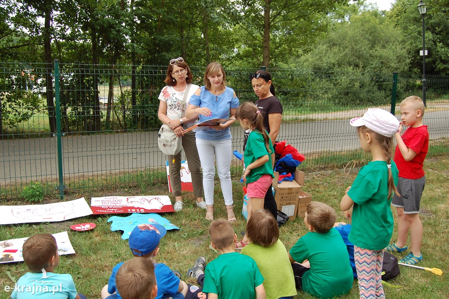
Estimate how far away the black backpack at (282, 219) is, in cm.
471.5
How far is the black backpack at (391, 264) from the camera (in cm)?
348.0
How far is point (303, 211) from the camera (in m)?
5.000
